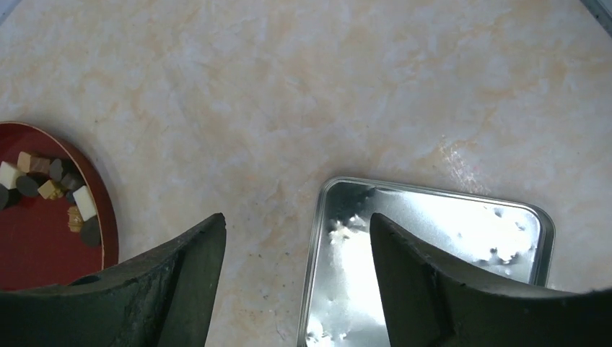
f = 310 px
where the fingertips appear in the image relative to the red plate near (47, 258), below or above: above
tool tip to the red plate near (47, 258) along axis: 0.09 meters
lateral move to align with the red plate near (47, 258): left: 0.33 meters
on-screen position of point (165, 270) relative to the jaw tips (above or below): below
